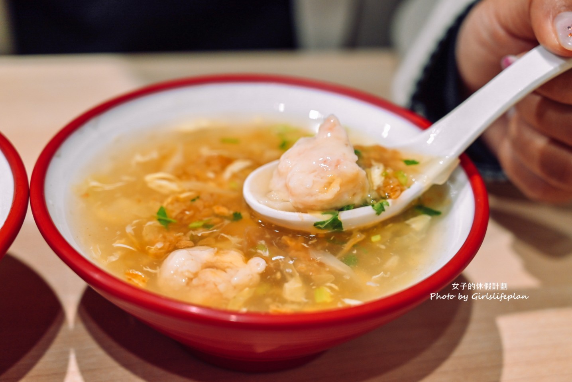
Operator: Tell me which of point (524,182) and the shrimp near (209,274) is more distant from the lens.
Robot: Point (524,182) is further away.
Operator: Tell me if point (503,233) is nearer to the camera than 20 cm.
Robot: No
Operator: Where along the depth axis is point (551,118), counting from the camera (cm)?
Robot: Maybe 32.1 cm.
